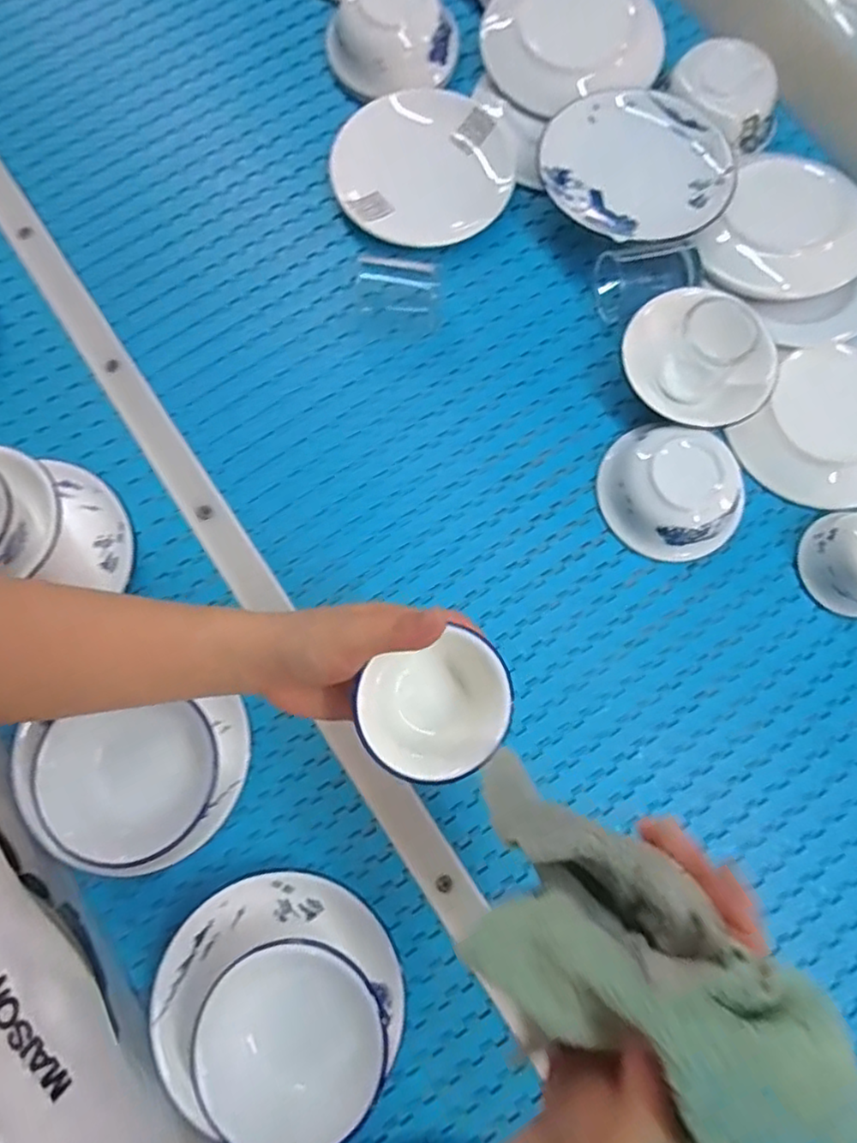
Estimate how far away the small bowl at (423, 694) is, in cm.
34.5
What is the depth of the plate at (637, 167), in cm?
53.6
